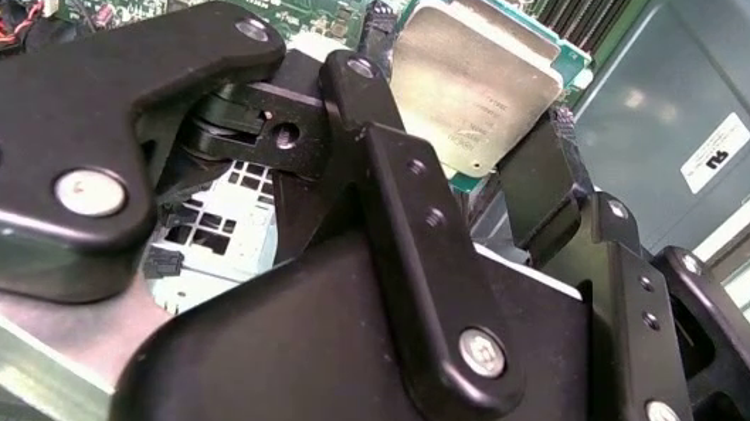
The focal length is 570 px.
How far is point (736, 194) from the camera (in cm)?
19.1
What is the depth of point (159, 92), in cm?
8.0
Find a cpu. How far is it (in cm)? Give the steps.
Pixel: (481, 67)
Endpoints: (405, 15), (530, 128)
Size in the image = √((530 − 405)² + (128 − 15)²) = 169 px
True size ≈ 4.5 cm
Distance from the camera = focal length × true size / size in the image = 570 × 4.5 / 169 = 15.2 cm
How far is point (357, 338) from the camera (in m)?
0.07
